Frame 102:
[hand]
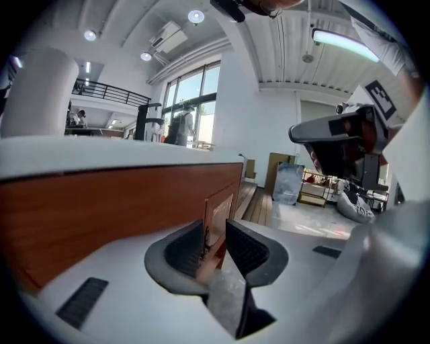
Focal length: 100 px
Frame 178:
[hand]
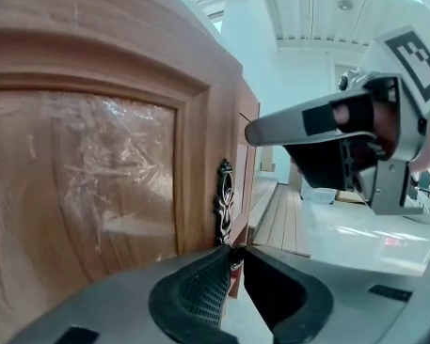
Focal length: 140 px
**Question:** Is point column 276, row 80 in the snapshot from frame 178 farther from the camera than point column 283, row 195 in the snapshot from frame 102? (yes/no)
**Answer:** yes

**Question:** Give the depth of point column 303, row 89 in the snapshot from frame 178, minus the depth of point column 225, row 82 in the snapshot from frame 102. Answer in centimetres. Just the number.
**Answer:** -63

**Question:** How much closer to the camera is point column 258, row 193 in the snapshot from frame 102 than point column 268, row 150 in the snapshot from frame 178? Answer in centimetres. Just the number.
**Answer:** 49

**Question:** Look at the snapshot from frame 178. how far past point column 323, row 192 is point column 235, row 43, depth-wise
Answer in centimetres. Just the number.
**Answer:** 88

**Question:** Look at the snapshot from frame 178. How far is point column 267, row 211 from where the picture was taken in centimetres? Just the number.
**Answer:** 123

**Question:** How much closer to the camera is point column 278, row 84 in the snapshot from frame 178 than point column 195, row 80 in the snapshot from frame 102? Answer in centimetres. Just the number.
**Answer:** 141

